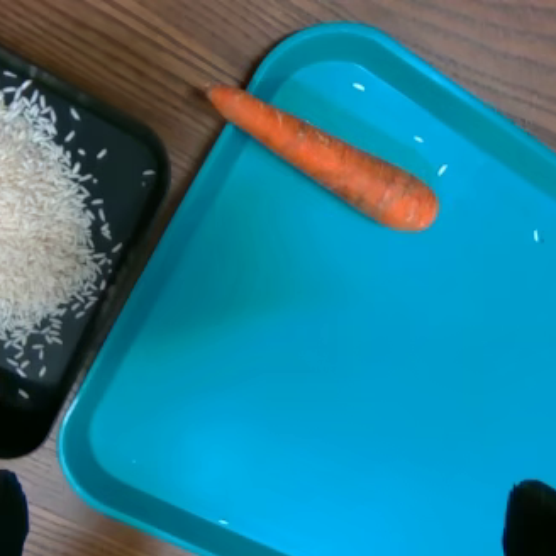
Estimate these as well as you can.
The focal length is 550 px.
The orange carrot at 377,187 is how far from the camera? Use mm. Digits only.

270

Which way should I jog the tool to line it up with the orange carrot at 377,187, left or right?

right

